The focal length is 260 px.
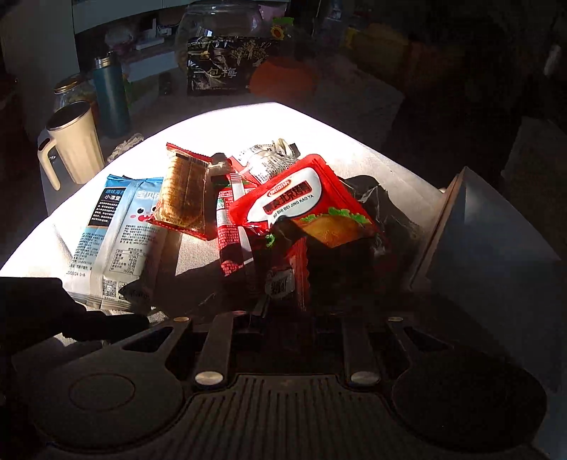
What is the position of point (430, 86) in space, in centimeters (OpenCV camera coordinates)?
(95.4, -101.6, 134.5)

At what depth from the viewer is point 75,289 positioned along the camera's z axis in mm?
159

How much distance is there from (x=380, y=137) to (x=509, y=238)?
80.4cm

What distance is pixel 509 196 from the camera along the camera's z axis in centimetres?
94.7

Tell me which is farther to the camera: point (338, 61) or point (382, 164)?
point (338, 61)

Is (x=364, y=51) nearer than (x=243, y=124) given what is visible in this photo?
No

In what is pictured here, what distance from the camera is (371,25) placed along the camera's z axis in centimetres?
117.6

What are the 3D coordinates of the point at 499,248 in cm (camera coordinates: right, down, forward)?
(27.2, 1.2, 25.8)

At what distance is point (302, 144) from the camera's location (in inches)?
12.77

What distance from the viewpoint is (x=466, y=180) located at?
0.844ft

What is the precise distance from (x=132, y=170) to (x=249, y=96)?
456 mm

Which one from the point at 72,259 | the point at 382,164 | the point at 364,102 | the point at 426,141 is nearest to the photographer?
the point at 72,259

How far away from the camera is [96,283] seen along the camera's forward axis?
0.165 meters

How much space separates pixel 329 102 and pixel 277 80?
247mm

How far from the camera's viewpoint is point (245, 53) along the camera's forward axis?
1.758 ft

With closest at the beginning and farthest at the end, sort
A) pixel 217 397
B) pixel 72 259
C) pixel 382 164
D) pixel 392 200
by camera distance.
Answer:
pixel 217 397 < pixel 72 259 < pixel 392 200 < pixel 382 164

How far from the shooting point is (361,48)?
1297mm

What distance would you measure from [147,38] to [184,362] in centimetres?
206.1

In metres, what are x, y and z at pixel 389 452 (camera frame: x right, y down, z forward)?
(0.018, 0.038, 0.033)

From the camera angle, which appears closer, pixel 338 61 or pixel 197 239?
pixel 197 239

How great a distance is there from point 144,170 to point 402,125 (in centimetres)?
173.6

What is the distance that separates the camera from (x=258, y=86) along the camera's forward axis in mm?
518

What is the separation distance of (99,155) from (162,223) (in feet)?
1.073
